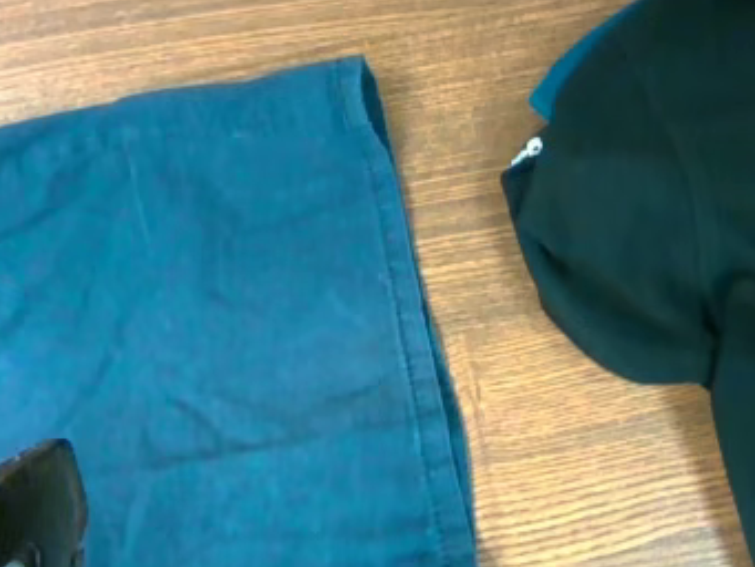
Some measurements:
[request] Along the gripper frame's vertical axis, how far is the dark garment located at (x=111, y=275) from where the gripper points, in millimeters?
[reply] 84 down
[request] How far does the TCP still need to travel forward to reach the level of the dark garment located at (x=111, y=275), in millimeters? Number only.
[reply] 202
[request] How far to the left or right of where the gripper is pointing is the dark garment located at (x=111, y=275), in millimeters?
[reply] 147 left
